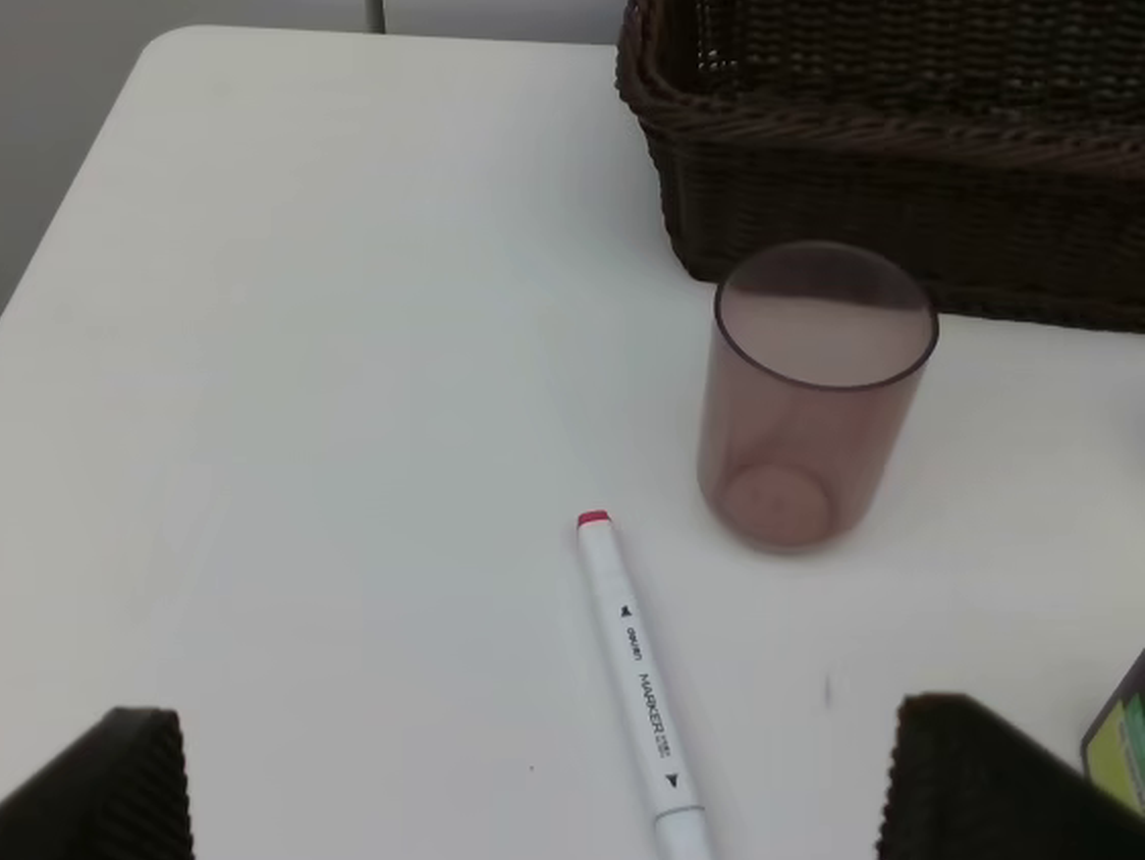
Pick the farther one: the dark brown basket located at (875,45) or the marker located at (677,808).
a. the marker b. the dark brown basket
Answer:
b.
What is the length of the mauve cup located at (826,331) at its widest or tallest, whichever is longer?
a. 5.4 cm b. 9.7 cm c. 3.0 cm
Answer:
b.
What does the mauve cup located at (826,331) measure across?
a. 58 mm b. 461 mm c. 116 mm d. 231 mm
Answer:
a.
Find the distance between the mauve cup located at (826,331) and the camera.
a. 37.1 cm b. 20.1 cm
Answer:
a.
